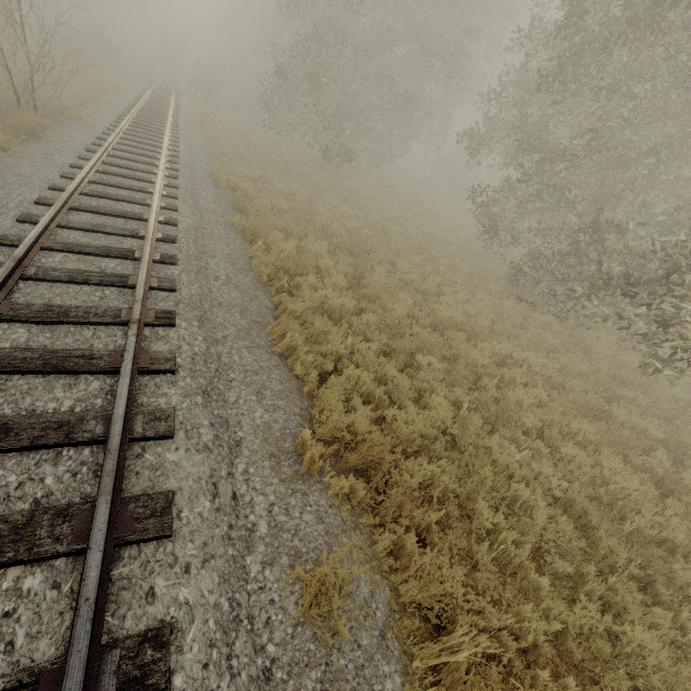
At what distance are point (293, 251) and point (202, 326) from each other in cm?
443

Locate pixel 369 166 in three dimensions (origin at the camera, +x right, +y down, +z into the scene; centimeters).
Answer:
(218, -1601, 3095)

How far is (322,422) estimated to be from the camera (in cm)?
459

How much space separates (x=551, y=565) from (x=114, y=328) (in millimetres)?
6303

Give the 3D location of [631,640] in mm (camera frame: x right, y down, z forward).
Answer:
(2887, 2985, 3492)

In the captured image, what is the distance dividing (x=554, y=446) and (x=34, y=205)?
10.8 meters

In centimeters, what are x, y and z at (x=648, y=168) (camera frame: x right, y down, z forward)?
(927, -540, 1058)

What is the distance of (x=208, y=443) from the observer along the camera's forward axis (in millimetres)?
3646

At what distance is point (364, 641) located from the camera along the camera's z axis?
2.78 meters

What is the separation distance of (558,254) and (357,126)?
19277 mm

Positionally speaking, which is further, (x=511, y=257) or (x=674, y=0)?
(x=511, y=257)

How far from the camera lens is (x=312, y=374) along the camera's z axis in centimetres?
543

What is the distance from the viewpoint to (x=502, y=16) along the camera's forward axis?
23719mm

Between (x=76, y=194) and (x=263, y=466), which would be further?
(x=76, y=194)

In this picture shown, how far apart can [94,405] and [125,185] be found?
25.1 ft

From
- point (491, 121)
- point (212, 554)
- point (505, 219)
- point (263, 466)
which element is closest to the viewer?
point (212, 554)

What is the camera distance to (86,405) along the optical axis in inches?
140

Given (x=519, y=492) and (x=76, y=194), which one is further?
(x=76, y=194)

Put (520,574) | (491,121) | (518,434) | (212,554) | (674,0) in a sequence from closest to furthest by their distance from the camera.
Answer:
(212,554) → (520,574) → (518,434) → (674,0) → (491,121)

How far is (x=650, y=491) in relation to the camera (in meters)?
6.00

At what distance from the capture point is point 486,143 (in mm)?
14977

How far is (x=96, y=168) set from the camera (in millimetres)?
9078
